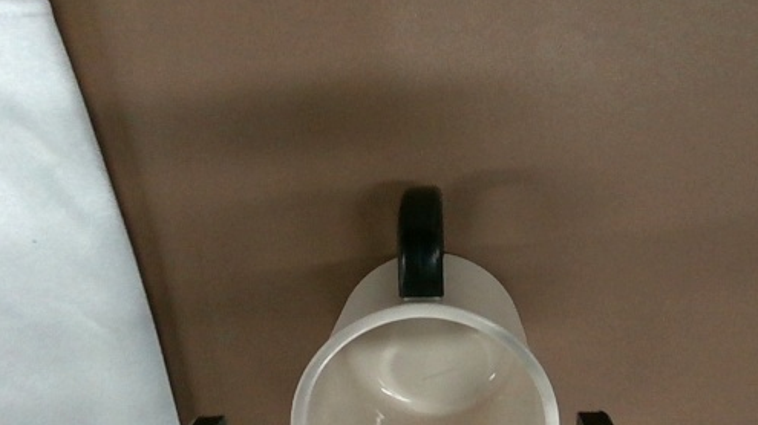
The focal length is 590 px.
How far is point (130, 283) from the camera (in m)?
0.284
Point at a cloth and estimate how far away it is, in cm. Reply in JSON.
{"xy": [63, 415], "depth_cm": 29.9}
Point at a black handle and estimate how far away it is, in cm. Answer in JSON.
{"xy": [420, 211], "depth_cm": 22.3}
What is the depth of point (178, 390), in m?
0.298
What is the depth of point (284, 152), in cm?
27.2
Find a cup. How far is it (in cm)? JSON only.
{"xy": [424, 422], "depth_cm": 29.0}
